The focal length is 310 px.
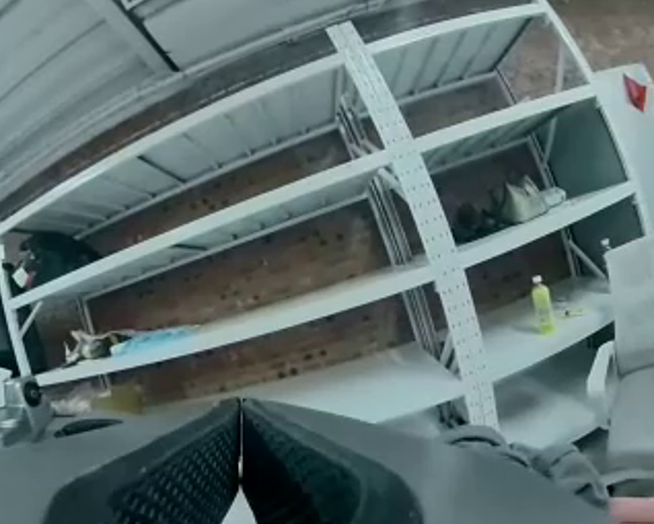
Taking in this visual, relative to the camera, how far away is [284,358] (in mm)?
1776

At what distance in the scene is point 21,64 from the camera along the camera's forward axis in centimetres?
112.6

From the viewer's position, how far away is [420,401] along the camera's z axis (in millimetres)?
1090

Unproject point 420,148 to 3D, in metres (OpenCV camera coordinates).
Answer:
(0.346, -0.399, 1.100)

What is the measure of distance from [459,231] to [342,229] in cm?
62.7

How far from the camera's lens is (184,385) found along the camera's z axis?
5.826 ft

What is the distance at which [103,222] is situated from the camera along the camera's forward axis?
1.688 meters

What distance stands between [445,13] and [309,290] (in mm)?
2066

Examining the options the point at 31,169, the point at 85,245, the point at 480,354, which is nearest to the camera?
the point at 480,354

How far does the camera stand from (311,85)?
1228 millimetres

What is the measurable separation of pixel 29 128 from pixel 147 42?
4.470 ft

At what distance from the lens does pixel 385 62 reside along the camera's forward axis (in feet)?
4.064

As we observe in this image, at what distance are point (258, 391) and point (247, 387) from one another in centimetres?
13.1

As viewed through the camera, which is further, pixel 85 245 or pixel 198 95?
pixel 198 95

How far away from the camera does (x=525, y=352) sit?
44.37 inches

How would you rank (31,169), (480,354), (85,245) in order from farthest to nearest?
(31,169) > (85,245) > (480,354)

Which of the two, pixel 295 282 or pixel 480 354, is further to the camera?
pixel 295 282

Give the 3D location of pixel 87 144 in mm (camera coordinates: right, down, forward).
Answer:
(-1729, -892, 1757)

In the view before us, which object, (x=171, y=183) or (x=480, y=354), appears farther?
(x=171, y=183)

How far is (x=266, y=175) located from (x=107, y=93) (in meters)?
1.521

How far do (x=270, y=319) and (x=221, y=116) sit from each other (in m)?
0.823

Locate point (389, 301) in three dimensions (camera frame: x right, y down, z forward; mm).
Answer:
(352, 216, 1768)

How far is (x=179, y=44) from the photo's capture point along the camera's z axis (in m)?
1.414
